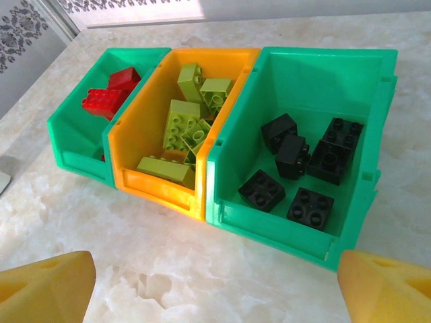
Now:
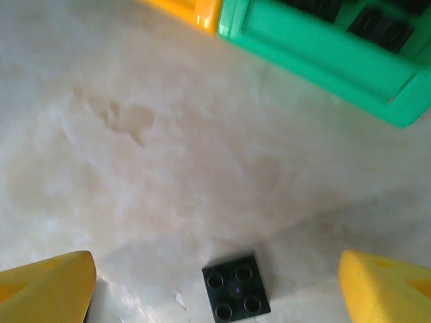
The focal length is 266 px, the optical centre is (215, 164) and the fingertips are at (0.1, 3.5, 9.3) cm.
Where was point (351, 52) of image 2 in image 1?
[290, 231]
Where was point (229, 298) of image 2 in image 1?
out of view
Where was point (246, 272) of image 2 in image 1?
out of view
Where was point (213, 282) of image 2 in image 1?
out of view
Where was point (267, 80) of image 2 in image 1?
[247, 244]
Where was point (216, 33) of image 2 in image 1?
[205, 222]
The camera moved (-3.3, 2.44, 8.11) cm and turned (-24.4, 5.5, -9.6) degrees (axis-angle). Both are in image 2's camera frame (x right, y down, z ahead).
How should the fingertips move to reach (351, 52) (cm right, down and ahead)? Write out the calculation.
In image 1: (290, 231)
Lens distortion: small
Without the rotation = (290, 231) rotated by (24.4, -5.5, 9.6) degrees = (259, 125)
Disparity in x = 259 - 351 = -92 px
Pixels from centre = 259 - 215 = 44 px
Depth = (focal length × move right - pixels from centre × move ahead) / disparity = (266 × (-3.3) - 44 × 8.11) / (-92) = (-877.8 - 356.84) / (-92) = -1234.64 / (-92) = 13.4 cm
Right of the camera = (x - centre x) × depth / focal length = (351 - 215) × 13.4 / 266 = 6.9 cm
Down from the camera = (y - centre y) × depth / focal length = (52 - 164) × 13.4 / 266 = -5.6 cm
From the fingertips = (right, down, depth) - fingertips = (6.9, -5.6, 13.4) - (0.1, 3.5, 9.3) = (6.8, -9.1, 4.1) cm
Would the fingertips close on that exact spot? no
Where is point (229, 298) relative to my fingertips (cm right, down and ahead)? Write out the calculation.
In image 1: out of view, so can't triangulate
Estimated depth ≈ 14.5 cm
Right of the camera = (x - centre x) × depth / focal length = (229 - 215) × 14.5 / 266 = 0.8 cm
Down from the camera = (y - centre y) × depth / focal length = (298 - 164) × 14.5 / 266 = 7.3 cm
From the fingertips = (right, down, depth) - fingertips = (0.8, 7.3, 14.5) - (0.1, 3.5, 9.3) = (0.7, 3.8, 5.2) cm
Would the fingertips close on that exact spot? no
